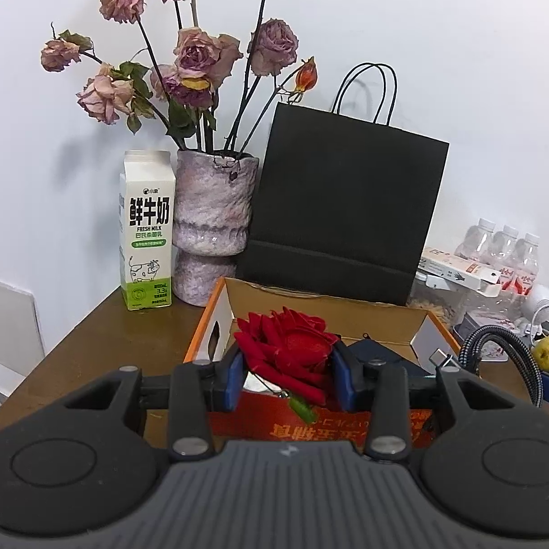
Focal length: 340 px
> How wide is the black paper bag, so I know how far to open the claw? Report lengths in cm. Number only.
24.7
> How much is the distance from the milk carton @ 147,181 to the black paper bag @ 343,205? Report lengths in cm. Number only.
27.1
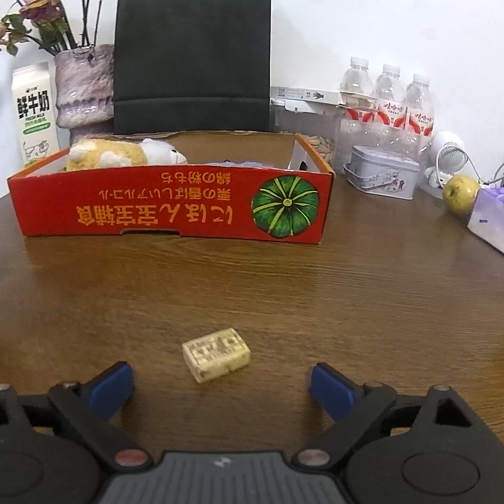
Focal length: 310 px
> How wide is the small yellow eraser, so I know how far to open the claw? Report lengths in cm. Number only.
3.3
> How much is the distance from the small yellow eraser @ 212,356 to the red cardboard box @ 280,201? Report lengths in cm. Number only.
15.6
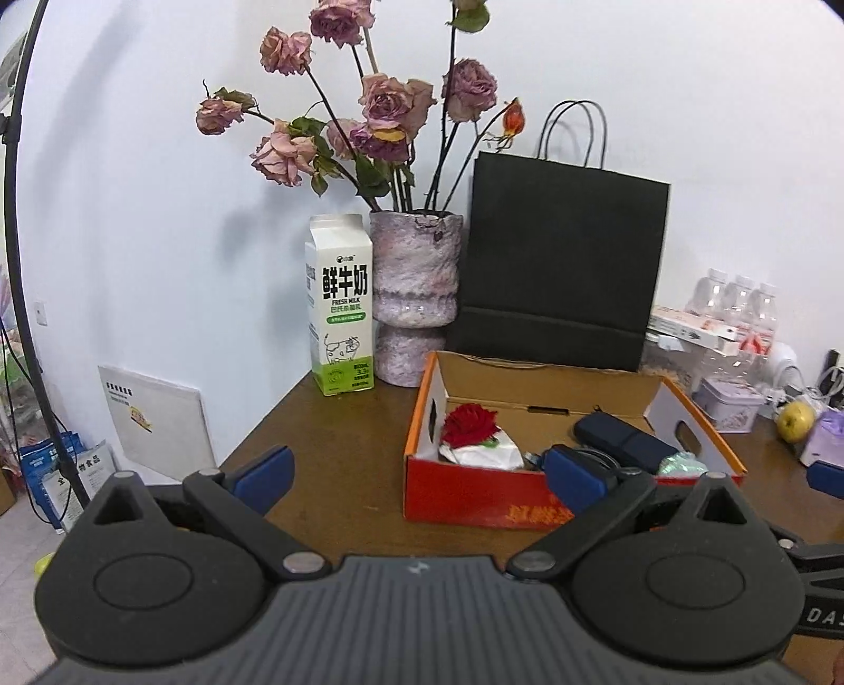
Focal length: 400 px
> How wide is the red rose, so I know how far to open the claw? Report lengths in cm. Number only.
5.3
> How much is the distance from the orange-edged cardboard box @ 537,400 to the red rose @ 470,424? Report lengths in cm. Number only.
16.0
